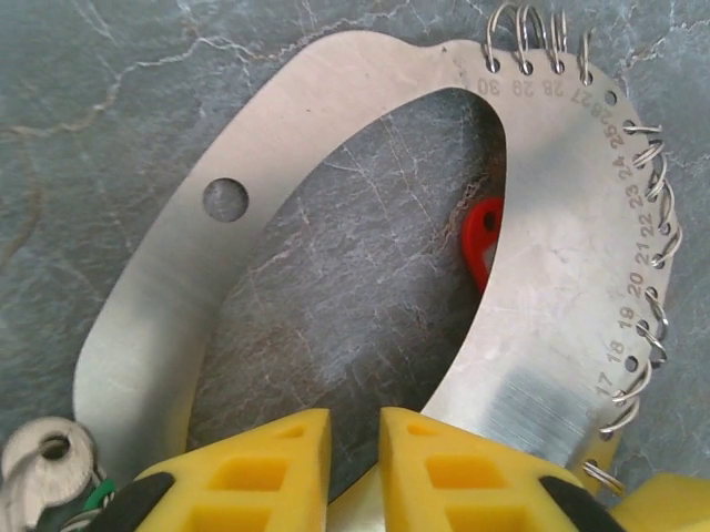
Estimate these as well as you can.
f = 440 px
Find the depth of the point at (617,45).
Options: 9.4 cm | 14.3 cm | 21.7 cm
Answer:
14.3 cm
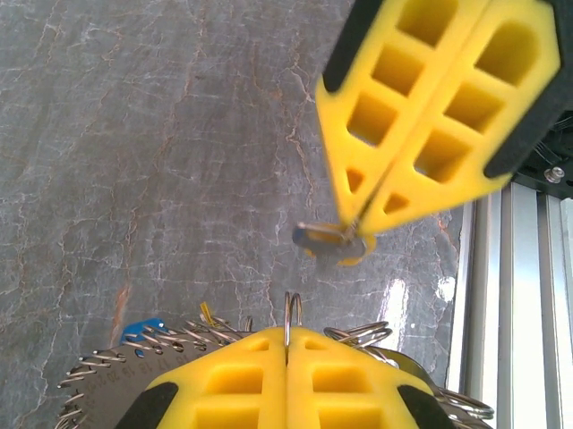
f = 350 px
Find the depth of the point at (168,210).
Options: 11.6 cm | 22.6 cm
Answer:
22.6 cm
